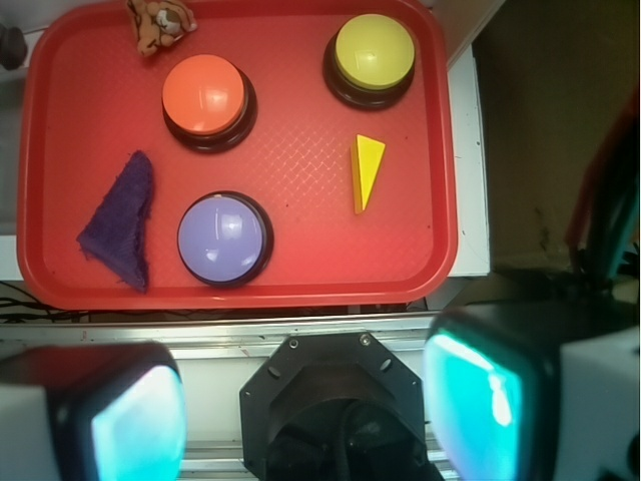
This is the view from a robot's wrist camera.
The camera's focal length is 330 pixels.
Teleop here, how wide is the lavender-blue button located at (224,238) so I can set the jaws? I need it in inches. My estimate is 3.1 in.
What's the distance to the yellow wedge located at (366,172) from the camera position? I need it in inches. Estimated at 11.0 in.
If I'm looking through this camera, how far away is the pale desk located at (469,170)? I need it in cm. It's roughly 31.7 cm from the lens.
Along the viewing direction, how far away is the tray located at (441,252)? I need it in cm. Roughly 30.2 cm from the viewpoint.
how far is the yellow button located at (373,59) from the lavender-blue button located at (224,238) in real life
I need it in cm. I get 20.4 cm.
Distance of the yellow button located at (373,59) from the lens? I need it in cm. Its depth is about 28.6 cm.
